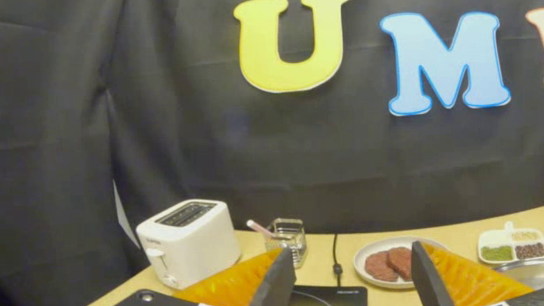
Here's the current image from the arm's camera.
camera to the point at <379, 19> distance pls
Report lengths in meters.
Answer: Somewhere near 0.676 meters.
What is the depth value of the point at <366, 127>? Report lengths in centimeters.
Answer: Depth: 74.3 centimeters.
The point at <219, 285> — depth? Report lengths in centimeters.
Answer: I'd estimate 12.2 centimeters.
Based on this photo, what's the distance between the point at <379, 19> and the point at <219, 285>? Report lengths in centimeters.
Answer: Best guess: 81.2 centimeters.
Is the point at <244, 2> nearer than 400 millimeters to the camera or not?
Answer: nope
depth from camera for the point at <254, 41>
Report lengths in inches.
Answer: That's 31.0 inches.
